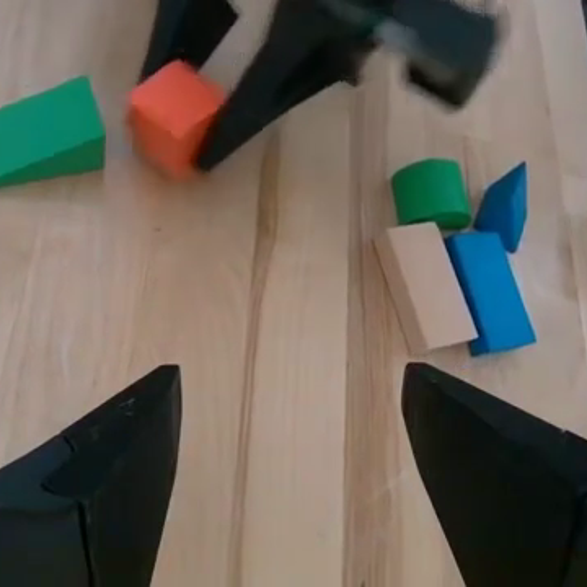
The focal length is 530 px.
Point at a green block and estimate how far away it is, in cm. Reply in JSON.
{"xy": [35, 141], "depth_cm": 21.4}
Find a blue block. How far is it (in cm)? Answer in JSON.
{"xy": [488, 286], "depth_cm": 25.6}
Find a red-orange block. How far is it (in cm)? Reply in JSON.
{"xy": [176, 100], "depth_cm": 20.5}
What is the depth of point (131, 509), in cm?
7.2
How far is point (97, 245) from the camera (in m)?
0.223
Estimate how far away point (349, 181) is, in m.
0.271
